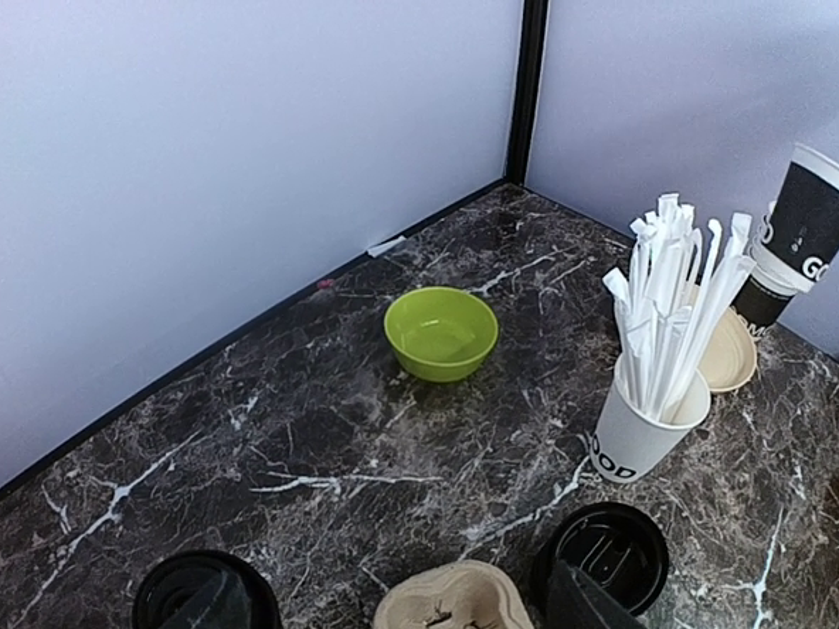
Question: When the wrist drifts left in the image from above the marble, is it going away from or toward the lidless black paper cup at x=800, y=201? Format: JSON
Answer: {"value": "away from"}

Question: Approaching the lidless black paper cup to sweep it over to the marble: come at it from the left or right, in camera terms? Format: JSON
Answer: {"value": "right"}

